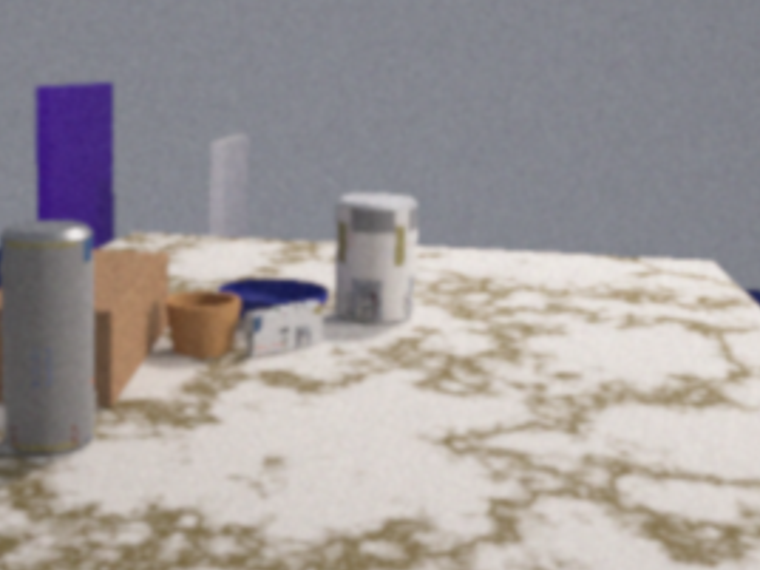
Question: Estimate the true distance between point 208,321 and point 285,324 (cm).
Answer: 6.6

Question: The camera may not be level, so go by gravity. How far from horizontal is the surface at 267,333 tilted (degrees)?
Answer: 90

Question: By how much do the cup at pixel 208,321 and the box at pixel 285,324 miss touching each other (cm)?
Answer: 0.8

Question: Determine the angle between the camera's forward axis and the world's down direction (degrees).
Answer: 78

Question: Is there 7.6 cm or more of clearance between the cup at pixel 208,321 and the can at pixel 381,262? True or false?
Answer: true

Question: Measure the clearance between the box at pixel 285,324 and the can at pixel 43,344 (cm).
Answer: 19.5

